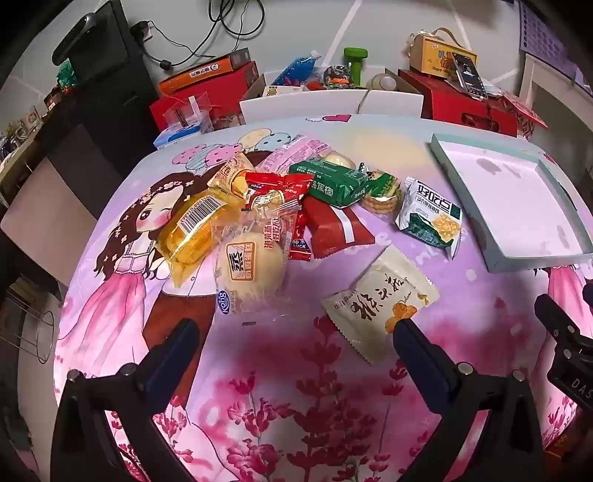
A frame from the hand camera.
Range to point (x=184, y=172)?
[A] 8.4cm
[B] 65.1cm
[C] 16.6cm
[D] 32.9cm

D

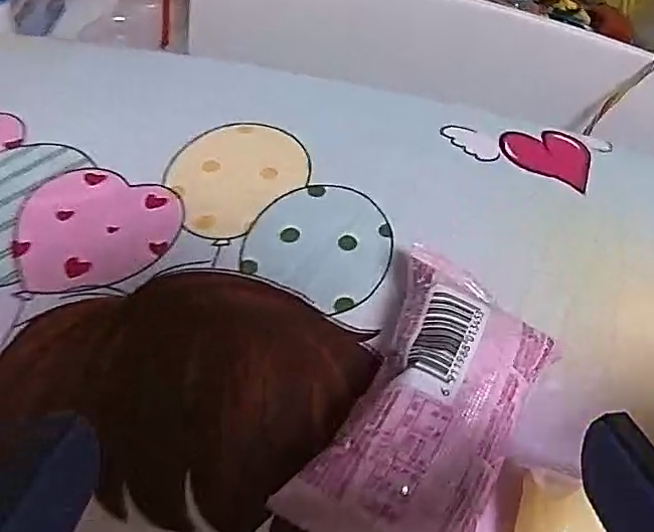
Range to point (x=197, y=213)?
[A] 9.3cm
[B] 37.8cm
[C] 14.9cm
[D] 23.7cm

D

